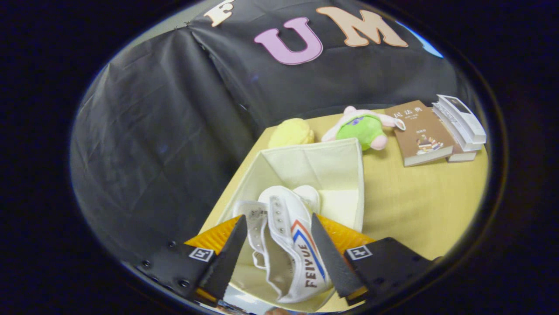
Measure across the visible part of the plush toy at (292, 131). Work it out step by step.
True size ≈ 12.9 cm
Endpoints: (272, 134), (311, 129)
Size in pixels = √((311 − 272)² + (134 − 129)²) = 39 px
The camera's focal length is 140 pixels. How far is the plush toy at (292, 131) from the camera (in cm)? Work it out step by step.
Depth = focal length × true size ÷ size in pixels = 140 × 12.9 ÷ 39 = 46.3 cm
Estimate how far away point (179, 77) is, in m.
0.47
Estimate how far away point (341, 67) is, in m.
0.49
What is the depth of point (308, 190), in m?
0.30
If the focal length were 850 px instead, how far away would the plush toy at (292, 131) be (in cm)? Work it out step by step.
Depth = focal length × true size ÷ size in pixels = 850 × 12.9 ÷ 39 = 281.2 cm
